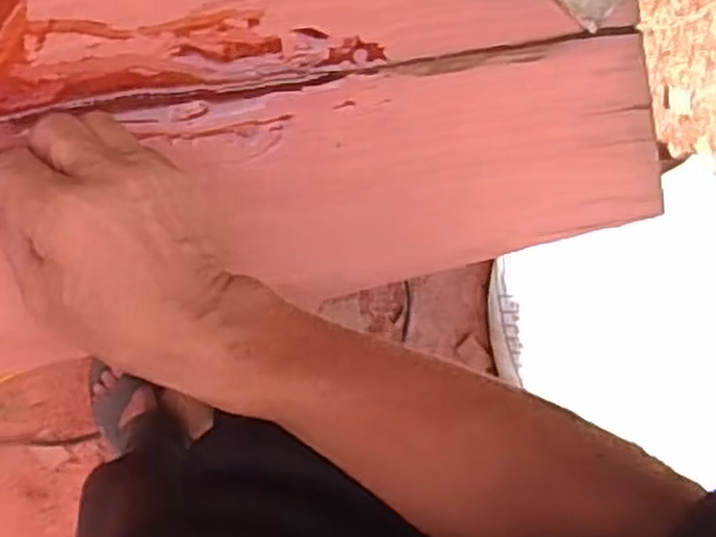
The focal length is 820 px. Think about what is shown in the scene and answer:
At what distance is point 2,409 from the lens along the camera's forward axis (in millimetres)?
1278

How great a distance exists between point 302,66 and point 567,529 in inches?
10.02

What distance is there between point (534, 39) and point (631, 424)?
162.0 centimetres

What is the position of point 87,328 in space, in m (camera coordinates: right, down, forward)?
(-0.111, 0.024, 0.325)

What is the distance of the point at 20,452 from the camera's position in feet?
4.213

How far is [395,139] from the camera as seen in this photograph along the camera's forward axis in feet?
1.493

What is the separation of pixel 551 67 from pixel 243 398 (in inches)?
10.35

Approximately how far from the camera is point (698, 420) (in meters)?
1.883

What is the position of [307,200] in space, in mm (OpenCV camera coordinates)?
(-29, -37, 440)

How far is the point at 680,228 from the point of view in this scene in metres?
1.770

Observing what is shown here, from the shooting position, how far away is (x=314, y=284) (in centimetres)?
44.4

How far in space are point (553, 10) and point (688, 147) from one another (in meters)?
1.325

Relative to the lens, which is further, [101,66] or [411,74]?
[411,74]

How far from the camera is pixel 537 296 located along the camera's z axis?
189.5cm

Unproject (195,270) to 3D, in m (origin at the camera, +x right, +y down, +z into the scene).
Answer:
(-0.071, 0.000, 0.344)

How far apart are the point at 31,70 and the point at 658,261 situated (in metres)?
1.612

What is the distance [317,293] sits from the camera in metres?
0.446

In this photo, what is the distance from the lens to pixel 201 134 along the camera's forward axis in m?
0.418

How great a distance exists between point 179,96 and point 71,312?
14.4cm
